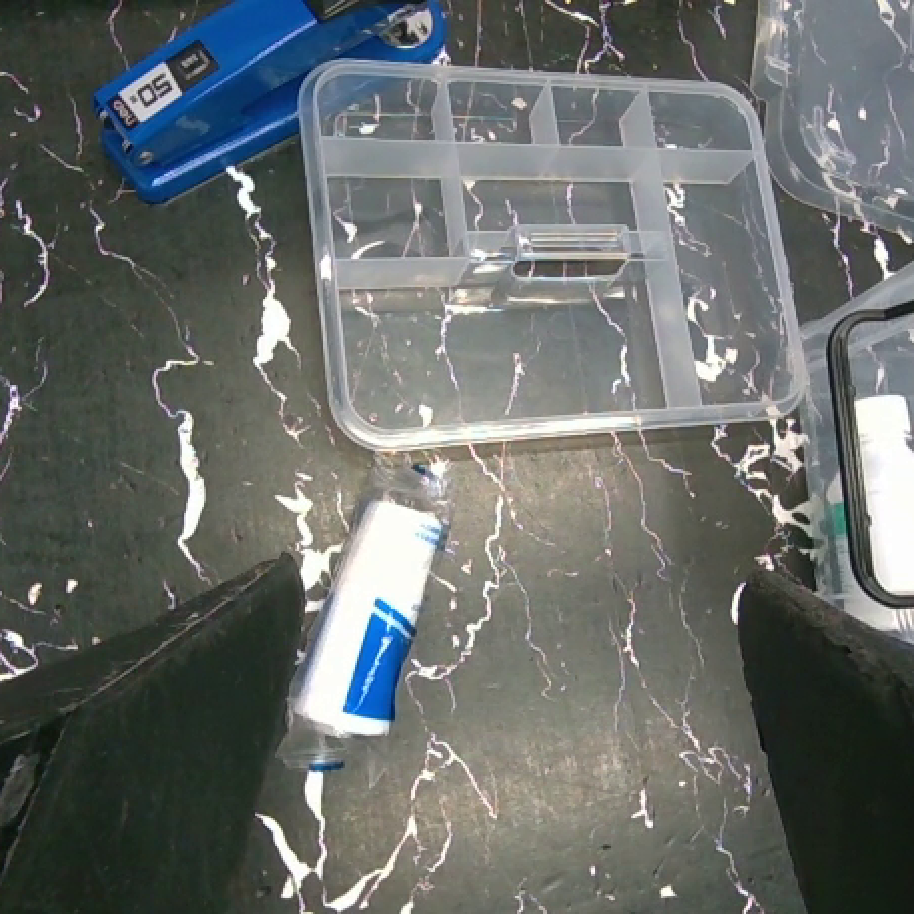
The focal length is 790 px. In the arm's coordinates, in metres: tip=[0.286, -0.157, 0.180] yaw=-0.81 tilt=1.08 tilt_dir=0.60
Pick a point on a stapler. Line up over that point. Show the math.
Stapler: at (211, 101)
Spot straight below the gripper: (406, 607)
Offset right in the image ≈ -0.079 m
Offset up in the image ≈ 0.178 m
Image right, in the arm's axes = (cos(yaw), sin(yaw)) = (cos(-0.81), sin(-0.81)) = (0.689, -0.724)
Image up, in the arm's axes = (-sin(yaw), cos(yaw)) = (0.724, 0.689)
Move = offset right · image right + offset up · image up = -0.079 · (0.689, -0.724) + 0.178 · (0.724, 0.689) = (0.074, 0.180) m
New position = tip + move = (0.286, -0.157) + (0.074, 0.180) = (0.360, 0.023) m
Distance to move = √(0.074² + 0.180²) = 0.195 m
Already lined up (within 0.02 m)? 0.195 ≥ 0.02, so no
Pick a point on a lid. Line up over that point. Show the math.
Lid: at (550, 255)
Spot straight below the gripper: (406, 607)
Offset right in the image ≈ 0.052 m
Offset up in the image ≈ 0.142 m
Image right, in the arm's axes = (cos(yaw), sin(yaw)) = (cos(-0.81), sin(-0.81)) = (0.689, -0.724)
Image up, in the arm's axes = (-sin(yaw), cos(yaw)) = (0.724, 0.689)
Move = offset right · image right + offset up · image up = 0.052 · (0.689, -0.724) + 0.142 · (0.724, 0.689) = (0.139, 0.060) m
New position = tip + move = (0.286, -0.157) + (0.139, 0.060) = (0.425, -0.097) m
Distance to move = √(0.139² + 0.060²) = 0.151 m
Already lined up (within 0.02 m)? 0.151 ≥ 0.02, so no
